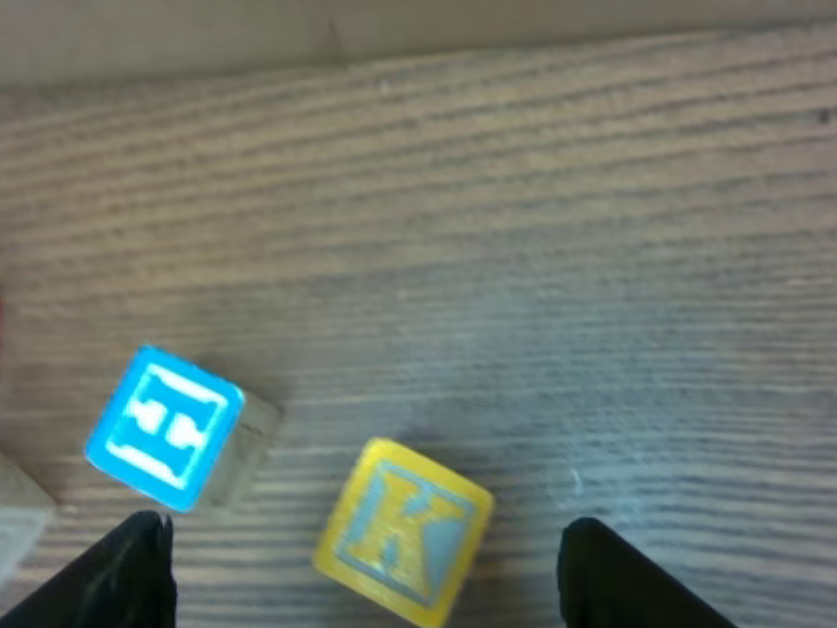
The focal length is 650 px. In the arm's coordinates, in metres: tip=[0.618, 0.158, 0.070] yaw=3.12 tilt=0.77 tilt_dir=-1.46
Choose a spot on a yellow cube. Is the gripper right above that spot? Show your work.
Yellow cube: pixel (412, 512)
Spot straight below the gripper: (412, 544)
Error right in the picture ≈ 0.000 m
Error up in the picture ≈ 0.007 m
Picture right, in the arm's axes = (cos(yaw), sin(yaw)) = (cos(3.12), sin(3.12)) = (-1.000, 0.022)
Picture up, in the arm's axes = (-sin(yaw), cos(yaw)) = (-0.022, -1.000)
Move = error right × picture right + error up × picture up = 0.000 × (-1.000, 0.022) + 0.007 × (-0.022, -1.000) = (0.000, -0.007) m
New position = tip + move = (0.618, 0.158) + (0.000, -0.007) = (0.618, 0.151) m
Distance to move = √(0.000² + (-0.007)²) = 0.007 m
Lined up (within 0.02 m)? 0.007 < 0.02, so yes
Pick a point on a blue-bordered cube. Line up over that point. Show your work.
Blue-bordered cube: pixel (183, 434)
Spot straight below the gripper: (412, 544)
Error right in the picture ≈ -0.053 m
Error up in the picture ≈ 0.024 m
Picture right, in the arm's axes = (cos(yaw), sin(yaw)) = (cos(3.12), sin(3.12)) = (-1.000, 0.022)
Picture up, in the arm's axes = (-sin(yaw), cos(yaw)) = (-0.022, -1.000)
Move = error right × picture right + error up × picture up = -0.053 × (-1.000, 0.022) + 0.024 × (-0.022, -1.000) = (0.052, -0.025) m
New position = tip + move = (0.618, 0.158) + (0.052, -0.025) = (0.670, 0.133) m
Distance to move = √(0.052² + (-0.025)²) = 0.058 m
Already lined up (within 0.02 m)? 0.058 ≥ 0.02, so no
